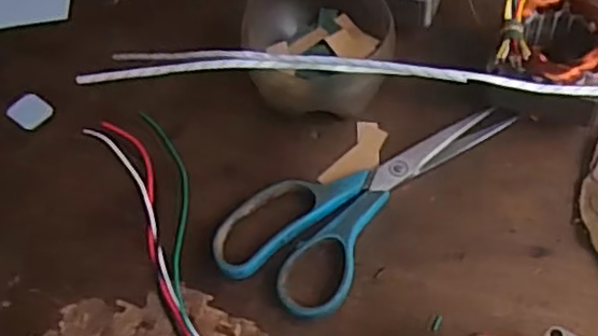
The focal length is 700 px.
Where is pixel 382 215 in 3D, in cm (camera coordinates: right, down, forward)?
(4.9, 2.8, 40.8)

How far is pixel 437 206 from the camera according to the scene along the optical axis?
413 millimetres

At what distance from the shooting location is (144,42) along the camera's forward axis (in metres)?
0.507

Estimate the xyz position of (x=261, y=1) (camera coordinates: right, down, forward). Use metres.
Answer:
(-0.022, -0.106, 0.459)

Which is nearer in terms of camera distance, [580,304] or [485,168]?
[580,304]

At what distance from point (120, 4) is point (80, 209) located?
17.1 centimetres

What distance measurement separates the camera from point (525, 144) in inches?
16.76

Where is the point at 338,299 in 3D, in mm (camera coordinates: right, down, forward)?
(22, 72, 383)

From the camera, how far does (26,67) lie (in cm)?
50.0

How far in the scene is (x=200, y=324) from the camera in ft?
1.275

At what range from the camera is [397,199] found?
414 millimetres

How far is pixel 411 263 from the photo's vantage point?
0.395m

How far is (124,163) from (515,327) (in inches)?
9.97

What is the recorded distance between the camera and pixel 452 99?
44.7cm

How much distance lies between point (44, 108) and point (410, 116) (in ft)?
0.785

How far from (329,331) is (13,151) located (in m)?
0.236

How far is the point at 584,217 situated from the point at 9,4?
42.2 cm

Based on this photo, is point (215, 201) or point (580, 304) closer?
point (580, 304)

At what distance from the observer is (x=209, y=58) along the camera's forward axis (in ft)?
1.355
